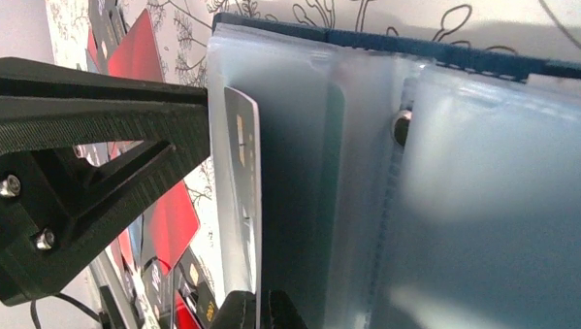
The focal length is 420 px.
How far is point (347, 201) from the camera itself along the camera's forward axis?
0.09 meters

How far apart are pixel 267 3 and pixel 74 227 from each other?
0.316ft

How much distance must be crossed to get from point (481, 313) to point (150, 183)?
10.3 centimetres

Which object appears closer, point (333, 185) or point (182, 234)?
point (333, 185)

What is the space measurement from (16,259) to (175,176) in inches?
2.18

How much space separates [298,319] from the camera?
7.6 centimetres

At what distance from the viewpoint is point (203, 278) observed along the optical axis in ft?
0.64

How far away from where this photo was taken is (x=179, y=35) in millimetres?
164

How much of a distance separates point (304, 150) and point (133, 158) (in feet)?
0.27

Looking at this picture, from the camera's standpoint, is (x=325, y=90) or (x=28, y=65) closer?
(x=325, y=90)

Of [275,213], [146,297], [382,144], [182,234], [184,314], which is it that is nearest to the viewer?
[382,144]

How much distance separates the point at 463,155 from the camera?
69 millimetres

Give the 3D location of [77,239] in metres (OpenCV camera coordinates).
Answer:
(-0.070, 0.024, 0.130)

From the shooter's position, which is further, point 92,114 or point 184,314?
point 184,314

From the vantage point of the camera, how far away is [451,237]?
0.07 meters

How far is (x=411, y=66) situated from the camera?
76mm

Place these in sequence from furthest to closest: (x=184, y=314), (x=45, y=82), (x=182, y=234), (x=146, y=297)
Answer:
(x=146, y=297) → (x=184, y=314) → (x=182, y=234) → (x=45, y=82)

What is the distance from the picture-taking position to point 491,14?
0.213ft

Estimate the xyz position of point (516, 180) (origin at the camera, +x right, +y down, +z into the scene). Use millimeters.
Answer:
(33, 2, 63)

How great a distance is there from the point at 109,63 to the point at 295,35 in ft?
0.64

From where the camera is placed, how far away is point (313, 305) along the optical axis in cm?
10.0

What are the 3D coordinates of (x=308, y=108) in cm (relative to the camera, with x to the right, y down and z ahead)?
(0.4, -1.2, 9.2)
